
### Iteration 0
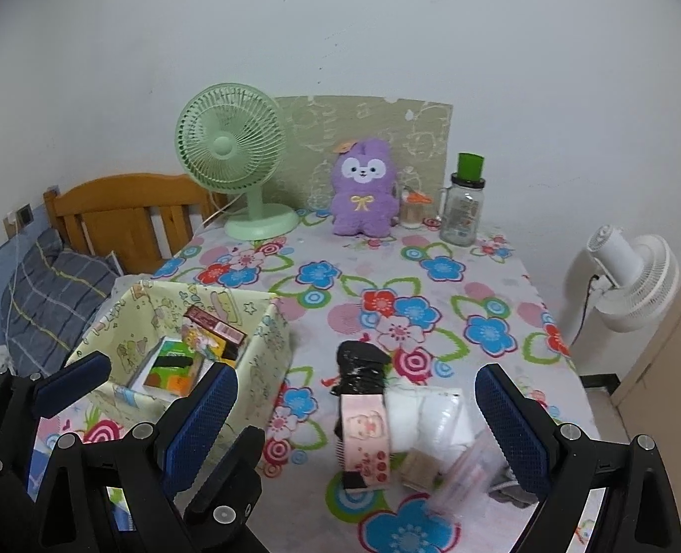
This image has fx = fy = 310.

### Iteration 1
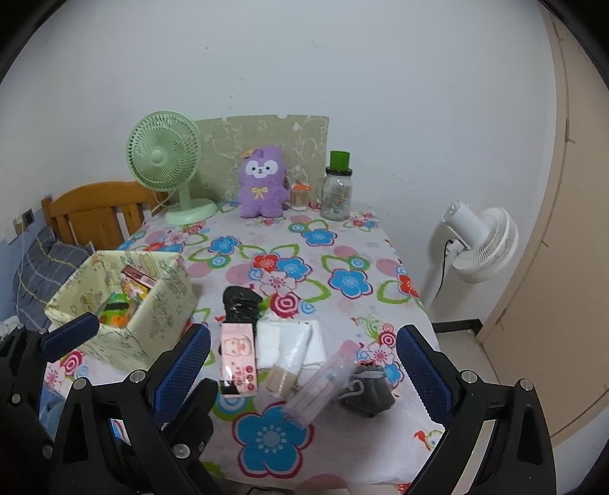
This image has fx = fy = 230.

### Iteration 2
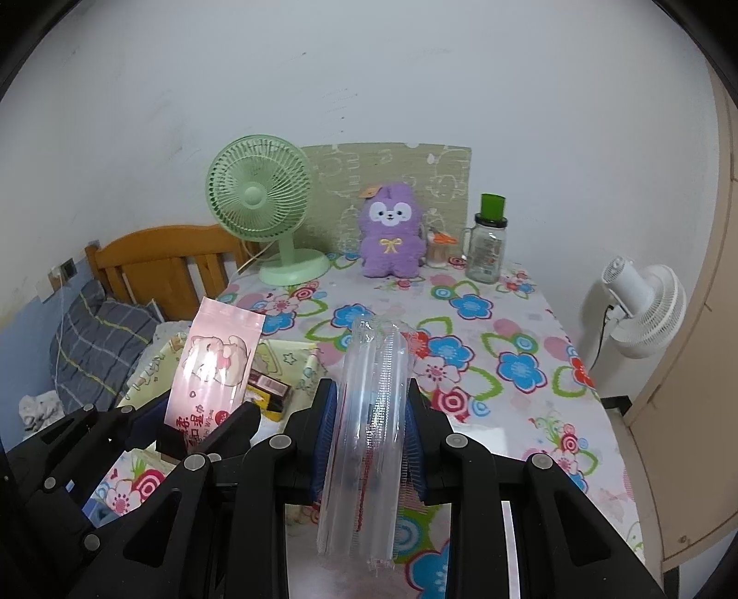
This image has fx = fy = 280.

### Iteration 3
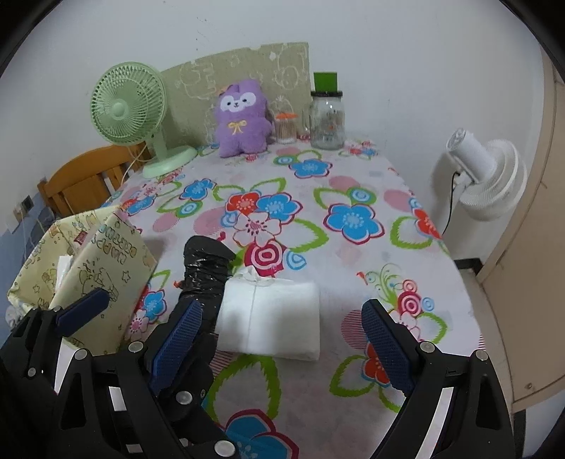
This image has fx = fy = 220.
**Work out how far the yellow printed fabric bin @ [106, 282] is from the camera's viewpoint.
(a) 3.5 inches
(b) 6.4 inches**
b

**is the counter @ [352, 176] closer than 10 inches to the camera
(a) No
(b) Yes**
a

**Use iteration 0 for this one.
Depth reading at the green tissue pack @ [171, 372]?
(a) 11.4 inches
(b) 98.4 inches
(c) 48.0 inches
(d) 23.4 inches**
a

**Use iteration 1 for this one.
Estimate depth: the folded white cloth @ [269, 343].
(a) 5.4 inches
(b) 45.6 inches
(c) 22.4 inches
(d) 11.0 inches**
d

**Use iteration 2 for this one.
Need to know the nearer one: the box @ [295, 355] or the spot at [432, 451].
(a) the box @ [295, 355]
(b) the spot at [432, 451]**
b

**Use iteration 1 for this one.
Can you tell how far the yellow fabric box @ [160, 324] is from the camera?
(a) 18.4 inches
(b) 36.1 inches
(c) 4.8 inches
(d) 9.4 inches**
d

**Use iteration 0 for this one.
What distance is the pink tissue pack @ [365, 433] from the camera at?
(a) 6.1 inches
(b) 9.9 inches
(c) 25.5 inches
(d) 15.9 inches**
b

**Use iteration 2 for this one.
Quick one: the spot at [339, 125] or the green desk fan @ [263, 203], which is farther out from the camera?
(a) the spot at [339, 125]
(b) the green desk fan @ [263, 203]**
a

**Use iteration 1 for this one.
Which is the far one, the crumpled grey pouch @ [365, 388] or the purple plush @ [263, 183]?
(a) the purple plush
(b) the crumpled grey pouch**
a

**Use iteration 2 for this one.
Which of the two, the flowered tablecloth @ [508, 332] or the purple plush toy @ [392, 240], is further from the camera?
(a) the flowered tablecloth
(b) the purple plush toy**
b

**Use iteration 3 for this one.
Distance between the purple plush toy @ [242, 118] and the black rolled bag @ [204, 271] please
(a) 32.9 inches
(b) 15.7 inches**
b

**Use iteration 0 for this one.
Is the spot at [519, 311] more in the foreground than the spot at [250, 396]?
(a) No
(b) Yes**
a

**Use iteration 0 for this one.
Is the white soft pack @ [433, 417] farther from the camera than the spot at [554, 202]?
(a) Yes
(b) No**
b

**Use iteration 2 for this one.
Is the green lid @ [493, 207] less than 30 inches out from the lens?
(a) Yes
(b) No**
a

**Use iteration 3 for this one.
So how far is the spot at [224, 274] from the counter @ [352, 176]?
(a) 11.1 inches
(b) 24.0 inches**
a

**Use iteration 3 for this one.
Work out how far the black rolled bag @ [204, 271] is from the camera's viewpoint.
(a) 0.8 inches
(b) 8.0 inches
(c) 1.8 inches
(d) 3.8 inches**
b

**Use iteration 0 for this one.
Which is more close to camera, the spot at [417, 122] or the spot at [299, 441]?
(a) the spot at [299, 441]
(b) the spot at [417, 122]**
a

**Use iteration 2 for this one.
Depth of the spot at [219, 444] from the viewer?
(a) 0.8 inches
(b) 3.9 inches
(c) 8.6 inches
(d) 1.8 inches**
b

